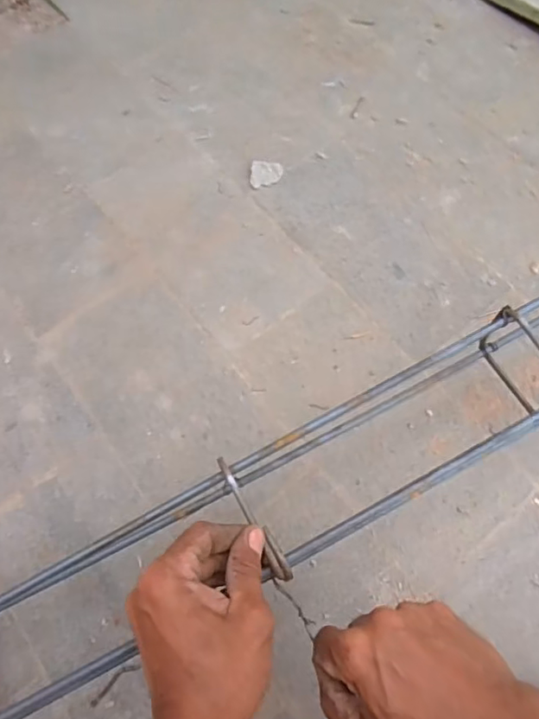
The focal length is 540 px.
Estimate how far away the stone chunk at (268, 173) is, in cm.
67.9
